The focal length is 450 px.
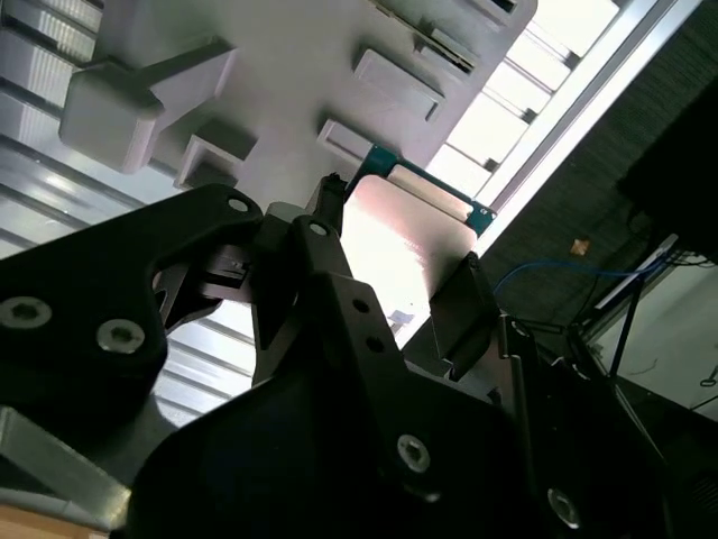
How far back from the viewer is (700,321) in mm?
1274

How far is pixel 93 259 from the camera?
0.251 ft

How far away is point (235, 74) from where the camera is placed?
276 millimetres

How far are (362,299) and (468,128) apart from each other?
0.24 meters

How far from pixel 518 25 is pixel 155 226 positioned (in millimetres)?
253

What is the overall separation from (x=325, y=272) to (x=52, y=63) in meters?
0.29

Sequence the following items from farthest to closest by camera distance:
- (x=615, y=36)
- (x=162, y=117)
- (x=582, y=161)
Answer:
(x=582, y=161), (x=615, y=36), (x=162, y=117)

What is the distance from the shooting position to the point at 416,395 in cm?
7.6

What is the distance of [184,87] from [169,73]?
22mm

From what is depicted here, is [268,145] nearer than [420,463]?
No

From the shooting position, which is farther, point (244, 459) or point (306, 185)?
point (306, 185)

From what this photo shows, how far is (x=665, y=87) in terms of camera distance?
1044mm

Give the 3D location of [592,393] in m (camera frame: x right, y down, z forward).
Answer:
(0.058, 0.031, 0.108)

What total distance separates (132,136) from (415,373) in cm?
13.3

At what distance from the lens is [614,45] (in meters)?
0.27

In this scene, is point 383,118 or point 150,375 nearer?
point 150,375

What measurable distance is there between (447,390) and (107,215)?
336mm

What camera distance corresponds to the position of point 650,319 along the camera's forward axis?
1264 millimetres

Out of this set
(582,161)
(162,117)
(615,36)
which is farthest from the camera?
(582,161)

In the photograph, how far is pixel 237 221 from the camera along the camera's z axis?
0.10m

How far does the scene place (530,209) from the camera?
4.044 ft

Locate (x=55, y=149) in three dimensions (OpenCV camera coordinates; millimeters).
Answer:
(-213, -82, 310)

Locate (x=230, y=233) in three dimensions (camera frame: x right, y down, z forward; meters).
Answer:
(-0.030, -0.008, 0.104)
